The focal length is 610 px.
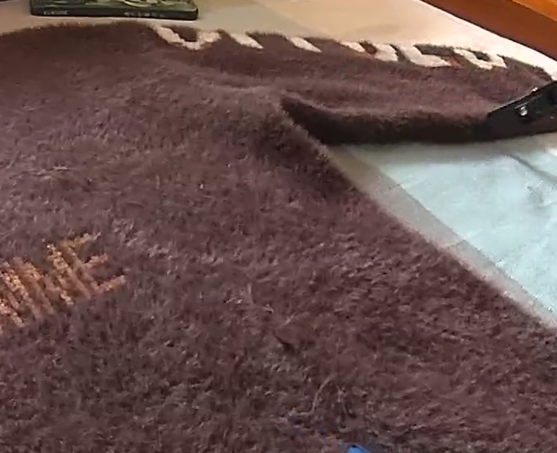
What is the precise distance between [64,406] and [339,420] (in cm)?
9.0

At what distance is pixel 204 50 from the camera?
431 mm

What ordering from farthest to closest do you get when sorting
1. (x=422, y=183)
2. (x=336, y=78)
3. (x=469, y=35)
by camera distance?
1. (x=469, y=35)
2. (x=336, y=78)
3. (x=422, y=183)

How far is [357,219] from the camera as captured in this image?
290 mm

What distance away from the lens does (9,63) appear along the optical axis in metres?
0.365

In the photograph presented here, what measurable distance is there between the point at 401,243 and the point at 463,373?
0.245ft

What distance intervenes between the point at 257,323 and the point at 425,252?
0.097 m

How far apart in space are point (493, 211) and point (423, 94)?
127 millimetres

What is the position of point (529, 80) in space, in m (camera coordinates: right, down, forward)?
(0.245, -0.142, 0.536)

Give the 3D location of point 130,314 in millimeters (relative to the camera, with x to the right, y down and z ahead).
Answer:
(-53, 31, 211)

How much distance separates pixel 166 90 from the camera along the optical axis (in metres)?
0.350

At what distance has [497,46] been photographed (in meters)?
0.684

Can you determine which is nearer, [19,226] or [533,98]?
[19,226]

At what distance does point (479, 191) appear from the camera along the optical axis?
0.368 m

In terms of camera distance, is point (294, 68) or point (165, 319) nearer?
point (165, 319)

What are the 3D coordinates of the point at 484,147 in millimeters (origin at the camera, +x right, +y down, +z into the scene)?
(151, -59, 422)

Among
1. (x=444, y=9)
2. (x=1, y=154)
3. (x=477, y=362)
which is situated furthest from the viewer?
(x=444, y=9)

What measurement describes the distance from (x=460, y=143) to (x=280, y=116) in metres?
0.161

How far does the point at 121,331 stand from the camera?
0.204 metres

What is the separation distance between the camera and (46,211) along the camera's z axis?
0.810 feet

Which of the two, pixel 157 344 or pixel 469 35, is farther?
pixel 469 35

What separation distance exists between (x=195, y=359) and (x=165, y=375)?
0.013m

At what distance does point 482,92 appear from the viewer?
18.86 inches
